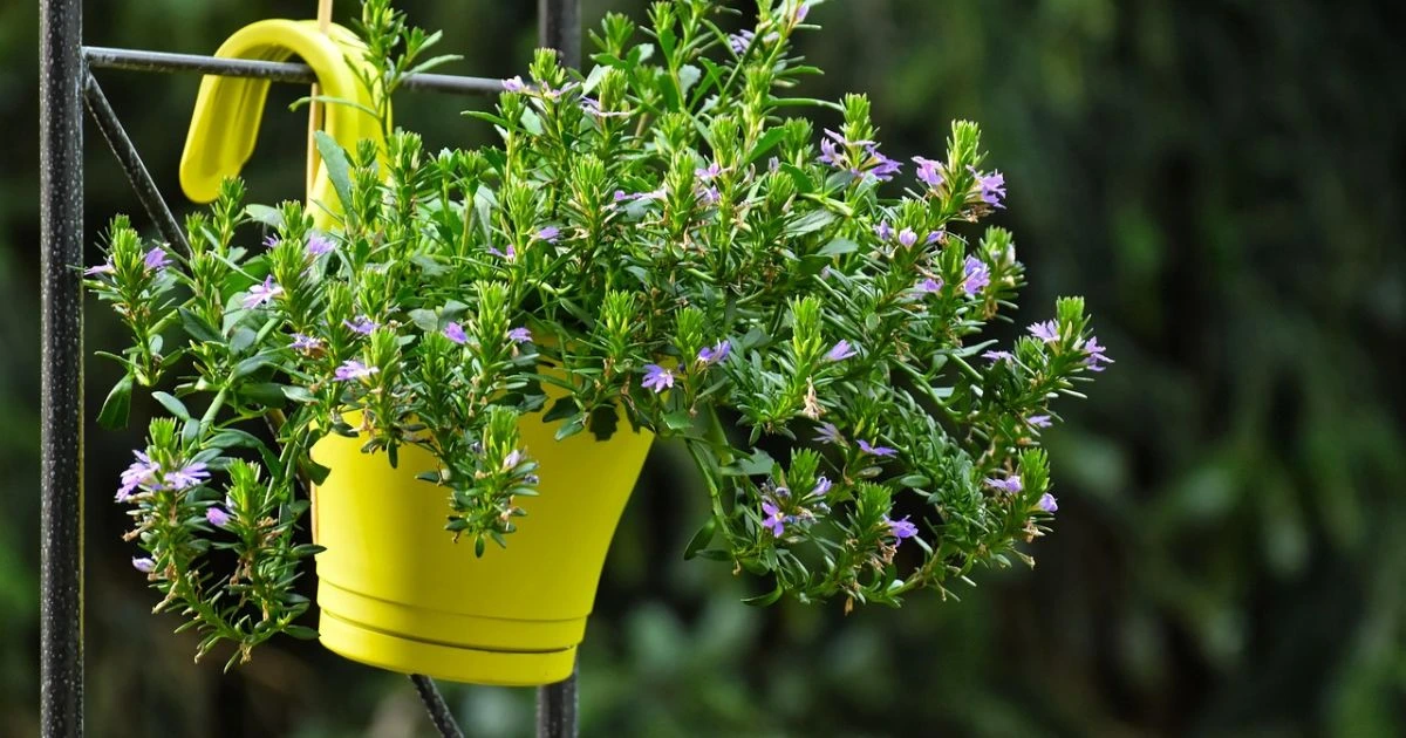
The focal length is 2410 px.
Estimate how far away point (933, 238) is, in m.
0.938
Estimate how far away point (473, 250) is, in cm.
94.8
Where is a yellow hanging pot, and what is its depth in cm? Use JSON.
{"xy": [405, 514], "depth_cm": 96.6}
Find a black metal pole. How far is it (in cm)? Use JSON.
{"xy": [132, 164], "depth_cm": 98.3}
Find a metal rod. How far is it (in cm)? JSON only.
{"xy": [266, 69], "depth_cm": 102.0}
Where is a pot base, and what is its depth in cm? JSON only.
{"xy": [442, 655], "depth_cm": 97.5}
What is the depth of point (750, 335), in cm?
95.5
